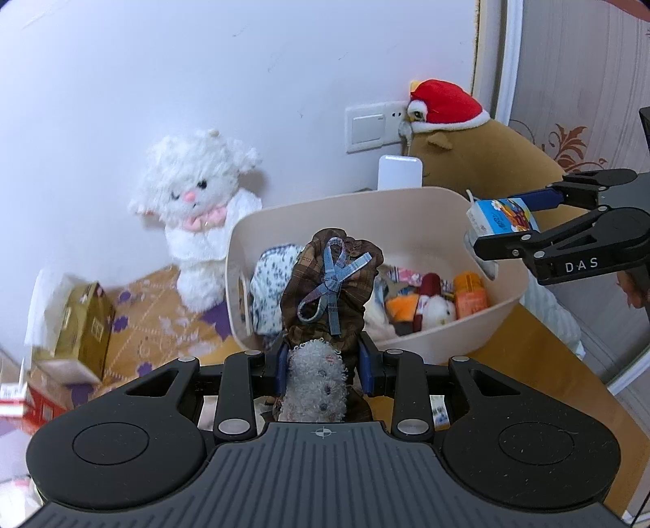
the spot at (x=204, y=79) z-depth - 32.7 centimetres
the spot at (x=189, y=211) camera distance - 32.1 centimetres
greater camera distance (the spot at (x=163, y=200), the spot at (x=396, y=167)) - The spot at (x=396, y=167)
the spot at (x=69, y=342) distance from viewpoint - 27.4 centimetres
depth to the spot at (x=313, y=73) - 40.5 centimetres
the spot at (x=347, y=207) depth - 37.7 centimetres
